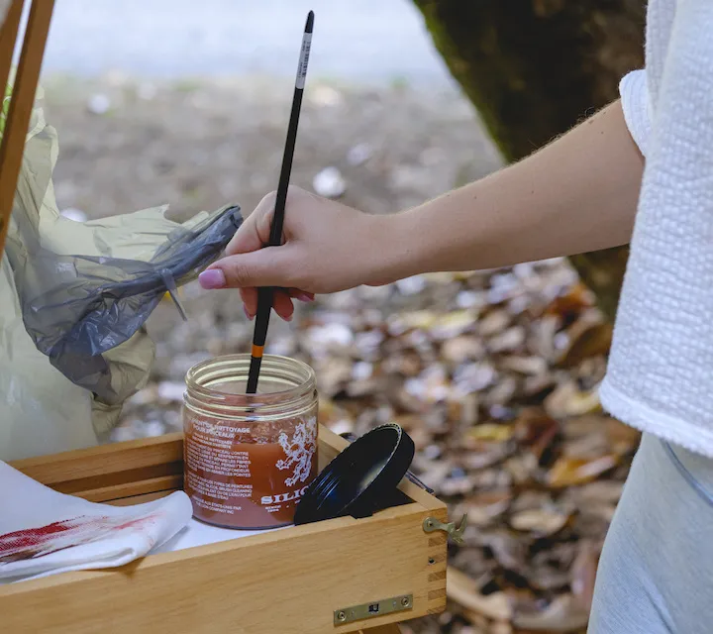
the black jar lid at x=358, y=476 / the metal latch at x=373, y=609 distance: 8 centimetres.
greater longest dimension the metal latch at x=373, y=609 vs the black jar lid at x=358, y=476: The black jar lid.
